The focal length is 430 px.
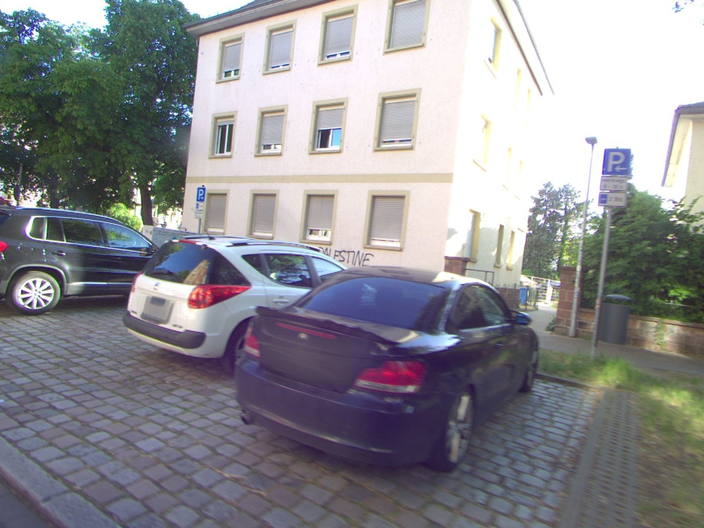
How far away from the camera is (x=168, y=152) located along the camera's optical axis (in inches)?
800

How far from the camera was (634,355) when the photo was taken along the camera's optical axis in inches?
338

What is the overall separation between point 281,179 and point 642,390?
13.3 m

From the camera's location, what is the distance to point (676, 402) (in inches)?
198

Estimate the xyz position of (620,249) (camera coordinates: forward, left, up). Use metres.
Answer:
(9.76, -6.28, 0.33)

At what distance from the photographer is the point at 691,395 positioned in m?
5.37

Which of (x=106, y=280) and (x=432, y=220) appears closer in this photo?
(x=106, y=280)

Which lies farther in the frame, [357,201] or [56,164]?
[56,164]

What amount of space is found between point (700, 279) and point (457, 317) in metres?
8.76

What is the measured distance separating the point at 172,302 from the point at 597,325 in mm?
9424

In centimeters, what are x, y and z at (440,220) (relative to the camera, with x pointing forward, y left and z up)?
(1255, -260, 123)

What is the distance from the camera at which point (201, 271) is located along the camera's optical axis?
4776 millimetres

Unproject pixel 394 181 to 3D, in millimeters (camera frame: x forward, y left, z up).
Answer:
(13480, -1342, 2455)

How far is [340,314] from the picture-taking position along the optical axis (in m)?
3.35

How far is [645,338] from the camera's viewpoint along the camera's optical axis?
371 inches

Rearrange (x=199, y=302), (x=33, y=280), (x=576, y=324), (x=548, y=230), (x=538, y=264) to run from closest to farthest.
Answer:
1. (x=199, y=302)
2. (x=33, y=280)
3. (x=576, y=324)
4. (x=538, y=264)
5. (x=548, y=230)

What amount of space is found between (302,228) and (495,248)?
23.8 ft

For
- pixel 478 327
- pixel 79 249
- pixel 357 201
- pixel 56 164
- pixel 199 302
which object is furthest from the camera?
pixel 56 164

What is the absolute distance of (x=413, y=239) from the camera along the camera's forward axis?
12995 millimetres

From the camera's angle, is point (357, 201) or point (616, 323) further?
point (357, 201)

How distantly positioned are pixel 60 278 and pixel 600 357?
9.71 metres

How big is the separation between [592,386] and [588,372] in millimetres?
724

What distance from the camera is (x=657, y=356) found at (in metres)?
8.65
